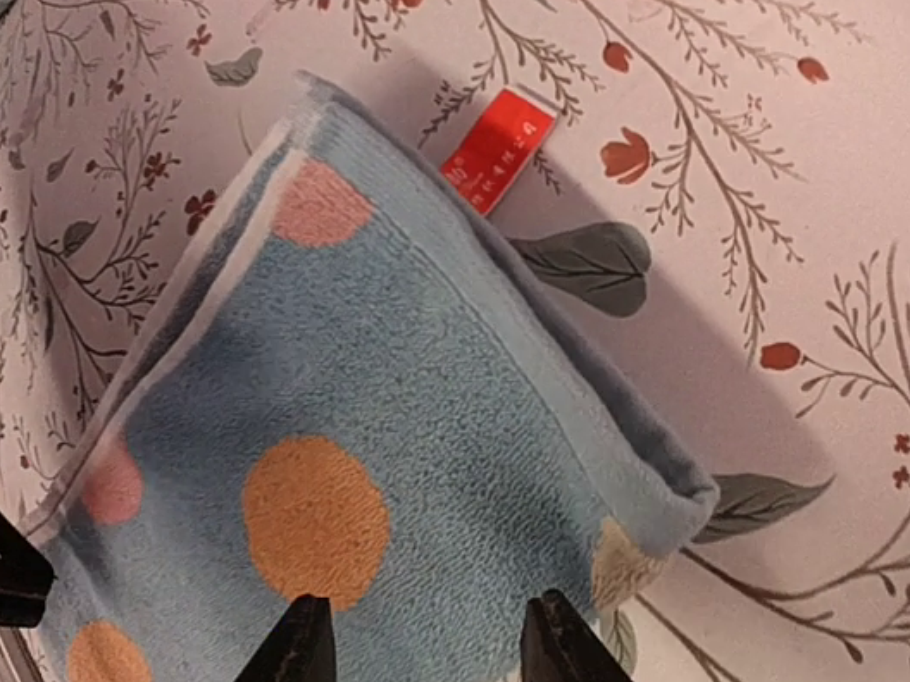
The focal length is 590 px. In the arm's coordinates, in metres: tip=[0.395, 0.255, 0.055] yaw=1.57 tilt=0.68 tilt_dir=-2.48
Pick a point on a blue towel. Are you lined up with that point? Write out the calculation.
Blue towel: pixel (354, 412)
Spot straight below the gripper: (478, 575)
Gap right in the picture ≈ -0.030 m
Gap up in the picture ≈ 0.034 m
Picture right, in the arm's axes = (cos(yaw), sin(yaw)) = (cos(1.57), sin(1.57)) = (0.001, 1.000)
Picture up, in the arm's axes = (-sin(yaw), cos(yaw)) = (-1.000, 0.001)
Move = gap right × picture right + gap up × picture up = -0.030 × (0.001, 1.000) + 0.034 × (-1.000, 0.001) = (-0.034, -0.030) m
Goal = tip + move = (0.395, 0.255) + (-0.034, -0.030) = (0.361, 0.225) m
Length of the move = √((-0.034)² + (-0.030)²) = 0.045 m
Lined up (within 0.02 m)? 0.045 ≥ 0.02, so no
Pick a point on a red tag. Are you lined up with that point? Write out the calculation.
Red tag: pixel (514, 124)
Spot straight below the gripper: (478, 575)
Gap right in the picture ≈ 0.008 m
Gap up in the picture ≈ 0.099 m
Picture right, in the arm's axes = (cos(yaw), sin(yaw)) = (cos(1.57), sin(1.57)) = (0.001, 1.000)
Picture up, in the arm's axes = (-sin(yaw), cos(yaw)) = (-1.000, 0.001)
Move = gap right × picture right + gap up × picture up = 0.008 × (0.001, 1.000) + 0.099 × (-1.000, 0.001) = (-0.099, 0.008) m
Goal = tip + move = (0.395, 0.255) + (-0.099, 0.008) = (0.296, 0.263) m
Length of the move = √((-0.099)² + 0.008²) = 0.099 m
Lined up (within 0.02 m)? 0.099 ≥ 0.02, so no
